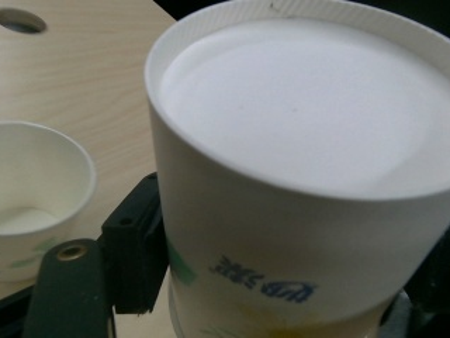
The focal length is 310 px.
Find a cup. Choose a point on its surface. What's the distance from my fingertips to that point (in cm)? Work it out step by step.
Where the fingertips would meet: pixel (271, 186), depth ≈ 11.2 cm
Cup: pixel (20, 175), depth ≈ 19.4 cm
Forward = object depth - fingertip depth = 19.4 - 11.2 = 8.2 cm
Right of the fingertips ≈ -15.3 cm
Down from the fingertips ≈ -0.2 cm
Distance = √(forward² + right² + down²) = √(8.2² + (-15.3)² + (-0.2)²) = 17.4 cm
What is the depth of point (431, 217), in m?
0.05
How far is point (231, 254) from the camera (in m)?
0.05
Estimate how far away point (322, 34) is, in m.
0.08
